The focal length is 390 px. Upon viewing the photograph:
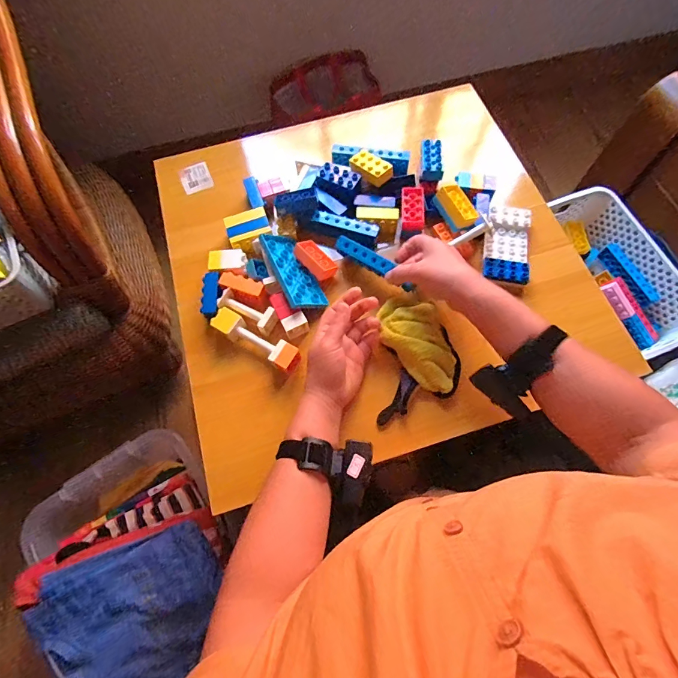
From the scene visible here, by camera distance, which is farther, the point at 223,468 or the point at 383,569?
the point at 223,468

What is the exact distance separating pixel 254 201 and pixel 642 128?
80.6cm

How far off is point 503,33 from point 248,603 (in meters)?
1.835

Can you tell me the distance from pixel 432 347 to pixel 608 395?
0.191 m

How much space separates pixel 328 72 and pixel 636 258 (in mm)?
902

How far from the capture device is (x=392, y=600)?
0.716 ft

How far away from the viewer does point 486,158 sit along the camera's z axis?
1.379 m

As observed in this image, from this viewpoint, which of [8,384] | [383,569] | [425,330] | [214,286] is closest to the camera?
[383,569]

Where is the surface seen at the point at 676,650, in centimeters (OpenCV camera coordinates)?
(13.8, 12.7, 15.9)

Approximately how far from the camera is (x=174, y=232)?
0.627 meters

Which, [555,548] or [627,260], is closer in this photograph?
[555,548]

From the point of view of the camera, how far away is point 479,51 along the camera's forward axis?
1.481 metres

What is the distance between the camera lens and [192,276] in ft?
1.919

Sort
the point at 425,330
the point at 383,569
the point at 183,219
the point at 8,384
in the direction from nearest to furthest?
the point at 383,569 < the point at 425,330 < the point at 183,219 < the point at 8,384

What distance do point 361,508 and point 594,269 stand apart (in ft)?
2.194

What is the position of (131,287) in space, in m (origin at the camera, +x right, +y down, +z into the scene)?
(-0.420, -0.104, 0.789)

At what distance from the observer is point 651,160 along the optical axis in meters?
0.803

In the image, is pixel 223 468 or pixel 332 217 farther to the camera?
pixel 332 217

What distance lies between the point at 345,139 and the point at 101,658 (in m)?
1.619

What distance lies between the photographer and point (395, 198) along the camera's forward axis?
59.7 centimetres

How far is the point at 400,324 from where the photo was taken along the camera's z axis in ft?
1.656

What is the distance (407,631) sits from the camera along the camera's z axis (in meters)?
0.200

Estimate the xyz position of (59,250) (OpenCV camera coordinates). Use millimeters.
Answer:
(-446, -141, 621)
